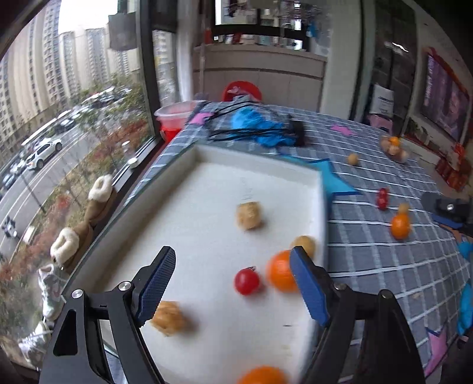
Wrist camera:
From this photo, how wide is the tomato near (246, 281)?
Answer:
Roughly 2.3 centimetres
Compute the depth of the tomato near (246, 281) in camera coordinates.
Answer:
Roughly 13.8 centimetres
